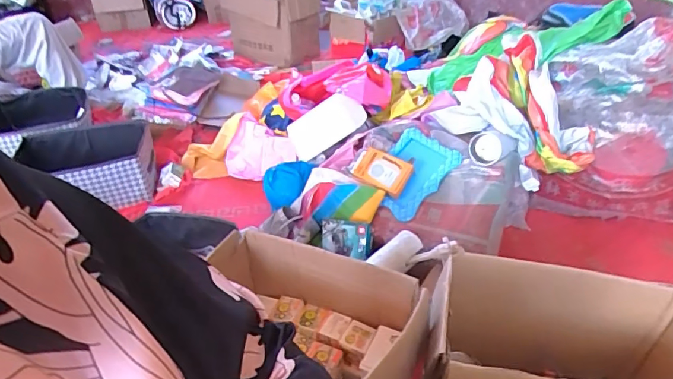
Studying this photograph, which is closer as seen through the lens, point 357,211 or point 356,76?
point 357,211

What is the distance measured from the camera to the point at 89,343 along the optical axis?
17.5 cm

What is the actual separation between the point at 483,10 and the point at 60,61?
85.34 inches

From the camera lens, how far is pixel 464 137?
121.8cm

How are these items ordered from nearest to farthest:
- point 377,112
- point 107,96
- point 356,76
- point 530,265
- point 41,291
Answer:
point 41,291, point 530,265, point 356,76, point 377,112, point 107,96

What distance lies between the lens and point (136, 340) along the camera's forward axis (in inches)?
6.99

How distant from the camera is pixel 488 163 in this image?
1.12m

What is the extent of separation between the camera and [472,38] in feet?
4.94

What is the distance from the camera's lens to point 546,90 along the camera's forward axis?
3.438ft

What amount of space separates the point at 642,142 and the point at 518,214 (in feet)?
1.21

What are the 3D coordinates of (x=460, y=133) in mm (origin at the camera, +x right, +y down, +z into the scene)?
(333, -149, 1252)

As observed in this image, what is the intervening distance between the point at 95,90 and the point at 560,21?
2.26 m

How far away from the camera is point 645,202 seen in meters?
1.20

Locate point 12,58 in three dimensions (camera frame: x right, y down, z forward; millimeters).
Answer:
(-1461, -591, 2104)

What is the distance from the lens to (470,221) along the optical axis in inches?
42.18

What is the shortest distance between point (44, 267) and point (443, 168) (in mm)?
1048

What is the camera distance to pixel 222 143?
176.6 cm

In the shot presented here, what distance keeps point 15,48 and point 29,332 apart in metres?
2.48

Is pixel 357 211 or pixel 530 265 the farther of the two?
pixel 357 211

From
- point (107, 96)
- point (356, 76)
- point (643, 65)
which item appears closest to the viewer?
point (643, 65)

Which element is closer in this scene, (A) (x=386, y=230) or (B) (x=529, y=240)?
(A) (x=386, y=230)

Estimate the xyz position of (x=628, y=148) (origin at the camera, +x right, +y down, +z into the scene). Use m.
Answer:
(0.699, -0.099, 1.117)

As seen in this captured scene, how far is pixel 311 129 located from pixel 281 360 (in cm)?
123.8
